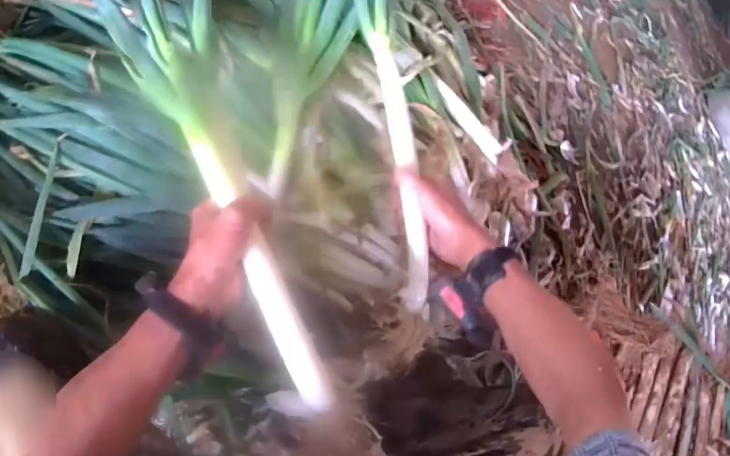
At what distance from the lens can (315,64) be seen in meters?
0.710

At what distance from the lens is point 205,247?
37.5 centimetres

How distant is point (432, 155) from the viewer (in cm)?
79.4

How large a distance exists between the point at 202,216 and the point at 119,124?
1.119 ft

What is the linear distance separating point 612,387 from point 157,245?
25.61 inches

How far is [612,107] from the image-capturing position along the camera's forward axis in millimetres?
1626

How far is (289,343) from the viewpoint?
37.9 cm

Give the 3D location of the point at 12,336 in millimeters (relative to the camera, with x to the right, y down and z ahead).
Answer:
(-277, 102, 288)

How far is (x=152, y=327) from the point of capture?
34.3 cm

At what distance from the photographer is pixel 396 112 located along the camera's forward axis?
593 mm

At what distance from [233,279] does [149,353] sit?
10.3cm

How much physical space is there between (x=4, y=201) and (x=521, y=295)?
0.788 meters

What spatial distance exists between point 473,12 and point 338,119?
2.644ft

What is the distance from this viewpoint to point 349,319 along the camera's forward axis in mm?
813

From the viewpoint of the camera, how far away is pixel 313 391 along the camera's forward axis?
0.377m

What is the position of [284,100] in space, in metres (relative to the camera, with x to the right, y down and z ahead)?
(-0.127, -0.202, 0.711)

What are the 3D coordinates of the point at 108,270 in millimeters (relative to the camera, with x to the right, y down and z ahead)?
(-421, 85, 686)
